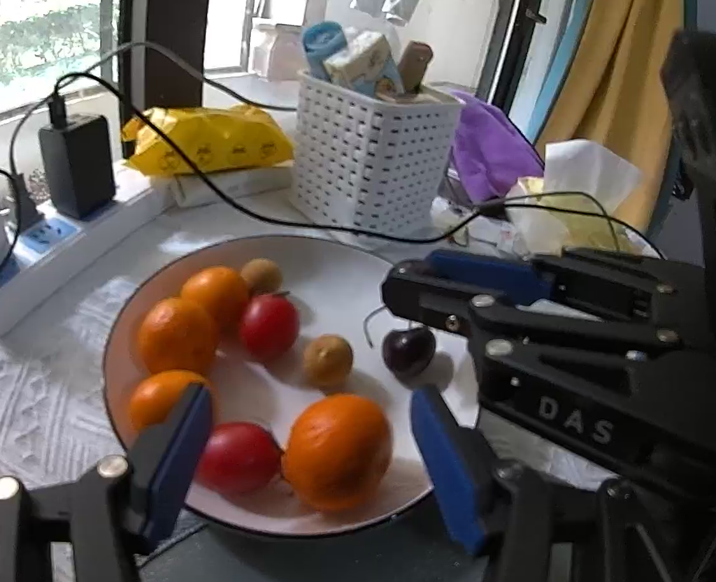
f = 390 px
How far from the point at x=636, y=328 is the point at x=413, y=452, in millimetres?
Around 110 millimetres, point to point.

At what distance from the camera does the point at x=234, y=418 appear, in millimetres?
About 162 millimetres.

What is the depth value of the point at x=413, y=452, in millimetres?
Roughly 164 millimetres from the viewpoint.

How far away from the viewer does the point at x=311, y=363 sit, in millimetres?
The camera is 175 millimetres from the point at x=311, y=363.

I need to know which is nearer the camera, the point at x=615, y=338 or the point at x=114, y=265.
The closer one is the point at x=615, y=338.

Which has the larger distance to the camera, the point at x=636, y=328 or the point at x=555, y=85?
I think the point at x=555, y=85.

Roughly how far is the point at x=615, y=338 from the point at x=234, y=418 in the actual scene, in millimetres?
About 152 millimetres, straight-line.

